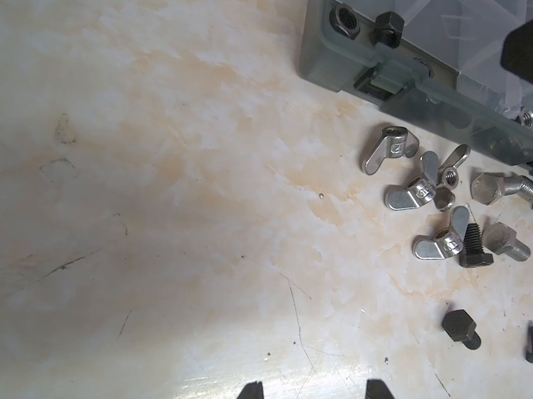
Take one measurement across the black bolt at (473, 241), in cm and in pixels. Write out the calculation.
Actual size ≈ 3.4 cm
Opposite edges: (472, 223), (476, 266)
Size in pixels = √((476 - 472)² + (266 - 223)²) = 43 px
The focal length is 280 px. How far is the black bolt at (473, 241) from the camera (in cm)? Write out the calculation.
Distance from the camera = focal length · actual size / size in pixels = 280 · 3.4 / 43 = 22.1 cm
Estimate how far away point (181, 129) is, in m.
0.160
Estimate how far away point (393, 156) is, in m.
0.205
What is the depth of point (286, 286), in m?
0.181
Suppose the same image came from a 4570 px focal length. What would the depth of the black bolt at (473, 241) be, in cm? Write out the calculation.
Distance from the camera = focal length · actual size / size in pixels = 4570 · 3.4 / 43 = 361.3 cm
